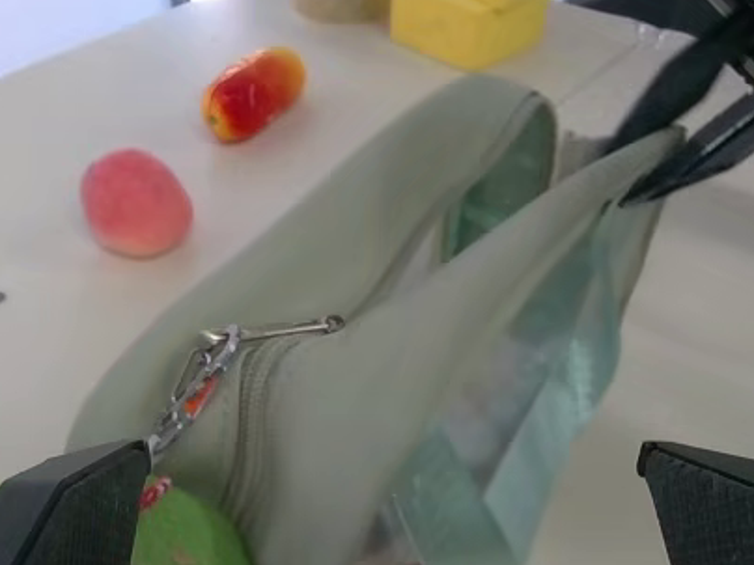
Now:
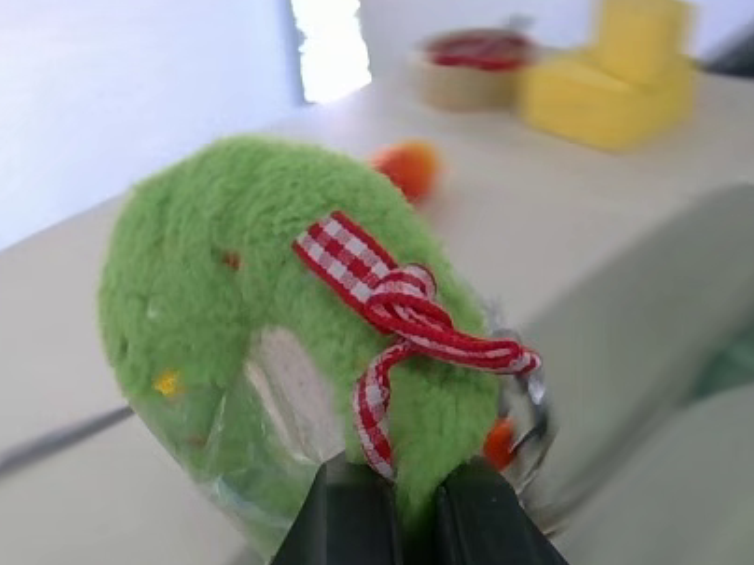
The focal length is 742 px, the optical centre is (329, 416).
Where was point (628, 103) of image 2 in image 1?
[482, 23]
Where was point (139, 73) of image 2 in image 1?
out of view
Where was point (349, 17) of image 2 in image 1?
out of view
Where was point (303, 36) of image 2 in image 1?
out of view
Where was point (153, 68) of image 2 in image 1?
out of view
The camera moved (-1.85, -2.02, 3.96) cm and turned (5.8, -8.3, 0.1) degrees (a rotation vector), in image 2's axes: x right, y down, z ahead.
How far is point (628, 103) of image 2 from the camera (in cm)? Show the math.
Same point in image 1: (482, 23)
Lens distortion: small
With the camera's turn undone = (482, 23) rotated by (-5.8, 8.3, -0.1) degrees = (587, 101)
Disparity in x = 587 - 628 = -41 px
Pixels from centre = 587 - 329 = 258 px
Depth = (focal length * move right - pixels from centre * move ahead) / disparity = (742 * (-1.85) - 258 * 3.96) / (-41) = (-1372.7 - 1021.68) / (-41) = -2394.38 / (-41) = 58.4 cm
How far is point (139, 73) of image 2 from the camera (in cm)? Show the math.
Same point in image 1: out of view, so can't triangulate
Depth ≈ 83.0 cm
